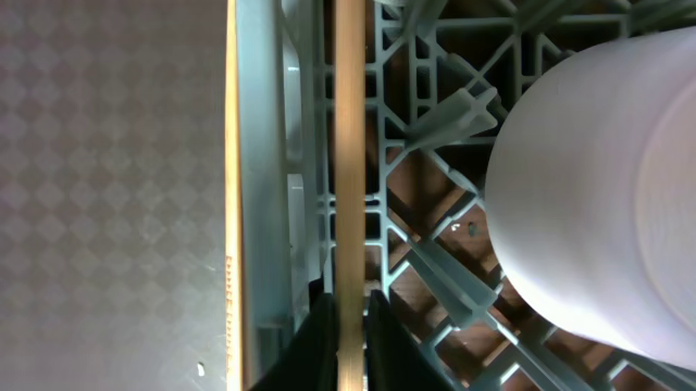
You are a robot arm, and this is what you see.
Looking at the point at (586, 319) and the point at (116, 194), the one further back is the point at (116, 194).
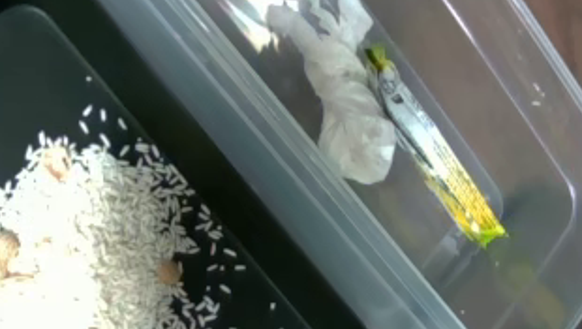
Looking at the point at (395, 121) and the point at (0, 164), the one further back is the point at (395, 121).
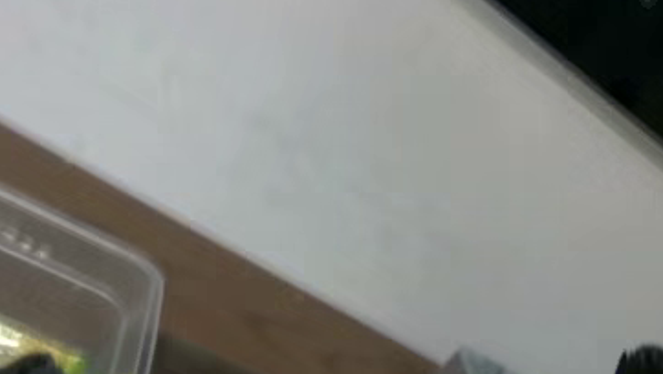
Looking at the point at (376, 101) and the point at (651, 231), the one further back is the point at (651, 231).
